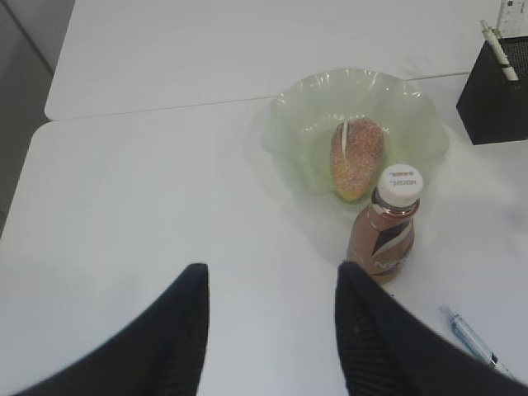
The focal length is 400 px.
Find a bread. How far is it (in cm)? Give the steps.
Location: (355, 157)
Edges: (357, 119), (357, 200)
Apparent span = 200 - 119 = 81 px
Actual span ~ 9.9 cm
Depth = focal length * actual span / apparent span = 400 * 9.9 / 81 = 48.9 cm
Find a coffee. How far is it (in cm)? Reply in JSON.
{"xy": [387, 223], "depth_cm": 33.7}
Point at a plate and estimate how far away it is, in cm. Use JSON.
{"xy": [314, 115], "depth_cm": 55.6}
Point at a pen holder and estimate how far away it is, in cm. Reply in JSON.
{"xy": [495, 91], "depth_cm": 47.0}
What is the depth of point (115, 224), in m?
0.50
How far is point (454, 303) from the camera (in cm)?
41.7
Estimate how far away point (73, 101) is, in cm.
63.7
